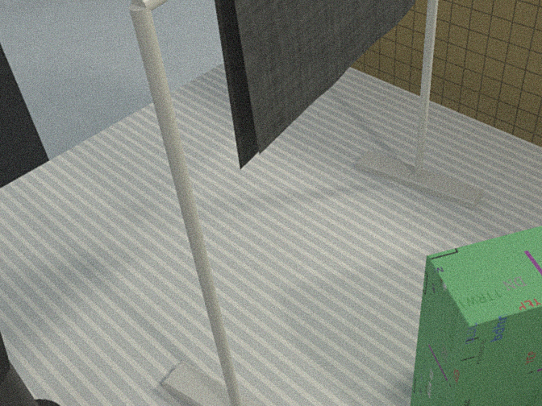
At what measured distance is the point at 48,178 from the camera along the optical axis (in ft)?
2.872

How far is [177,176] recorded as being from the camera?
1.280ft

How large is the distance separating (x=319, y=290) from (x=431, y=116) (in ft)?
1.138

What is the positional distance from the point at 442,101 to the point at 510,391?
24.04 inches

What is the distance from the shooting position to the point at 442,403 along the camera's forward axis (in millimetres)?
459

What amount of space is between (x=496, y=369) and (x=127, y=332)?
394mm

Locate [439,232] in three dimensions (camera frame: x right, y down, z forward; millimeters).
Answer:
(194, 34, 739)

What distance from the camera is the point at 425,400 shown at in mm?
500

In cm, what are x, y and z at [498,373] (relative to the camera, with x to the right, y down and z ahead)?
(15.0, 11.3, 42.3)

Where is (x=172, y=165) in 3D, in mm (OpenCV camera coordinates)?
(-58, -22, 385)

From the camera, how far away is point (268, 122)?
17.30 inches

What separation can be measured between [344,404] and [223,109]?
1.661 feet

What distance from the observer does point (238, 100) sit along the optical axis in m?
0.434

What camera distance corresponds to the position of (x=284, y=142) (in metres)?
0.887

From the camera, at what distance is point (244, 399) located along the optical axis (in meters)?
0.593

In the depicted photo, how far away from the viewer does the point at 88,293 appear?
720mm
